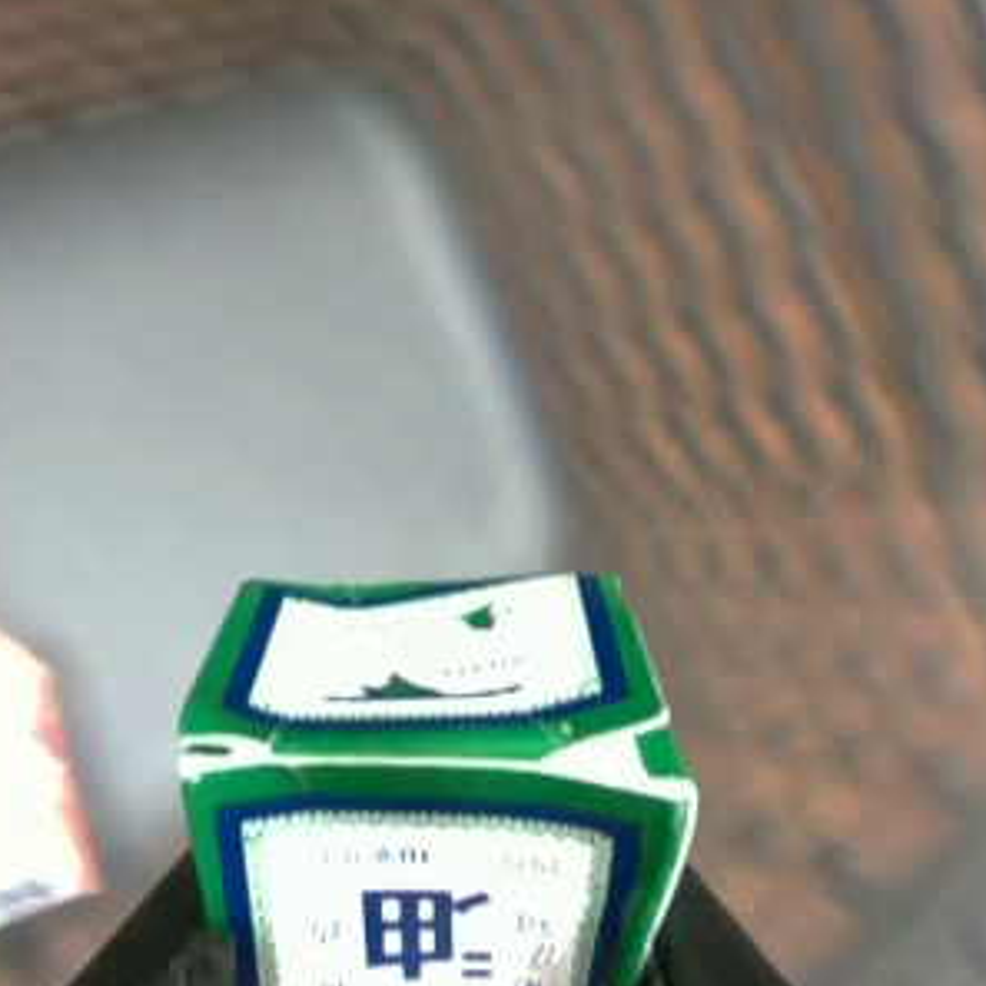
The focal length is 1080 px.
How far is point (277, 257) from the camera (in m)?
0.40
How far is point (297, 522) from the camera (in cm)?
39.6
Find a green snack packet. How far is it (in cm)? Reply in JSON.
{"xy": [429, 765], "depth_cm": 6.6}
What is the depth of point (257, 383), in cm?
39.4
